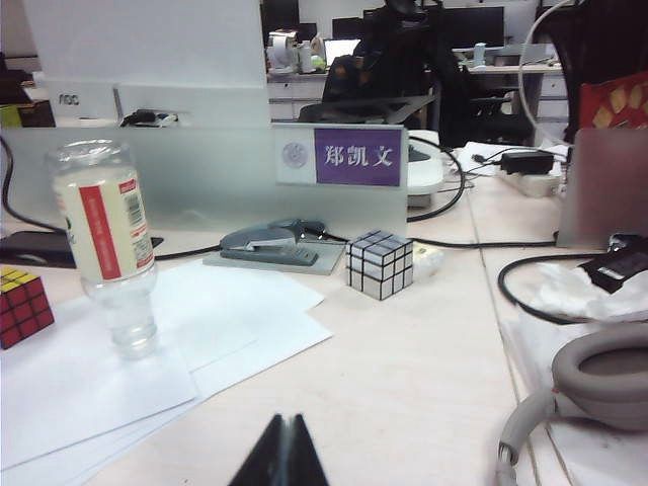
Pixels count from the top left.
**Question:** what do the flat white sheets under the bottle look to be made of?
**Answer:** They look like paper.

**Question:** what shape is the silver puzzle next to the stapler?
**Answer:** It's a cube.

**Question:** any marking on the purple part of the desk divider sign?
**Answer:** Yes, it has white Chinese characters reading 郑凯文.

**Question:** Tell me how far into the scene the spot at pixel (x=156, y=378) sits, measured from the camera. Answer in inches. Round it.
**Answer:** 16 inches.

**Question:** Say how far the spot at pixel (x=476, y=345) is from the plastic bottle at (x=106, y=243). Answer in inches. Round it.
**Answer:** approx 14 inches

